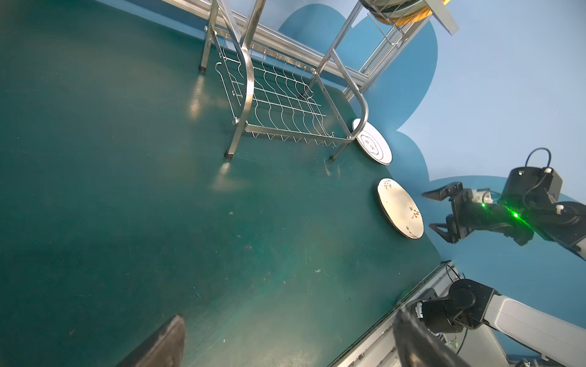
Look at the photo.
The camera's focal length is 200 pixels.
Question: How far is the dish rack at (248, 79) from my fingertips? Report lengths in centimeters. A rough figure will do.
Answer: approximately 29 centimeters

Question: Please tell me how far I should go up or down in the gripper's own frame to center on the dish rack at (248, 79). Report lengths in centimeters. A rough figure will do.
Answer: up by 10 centimeters

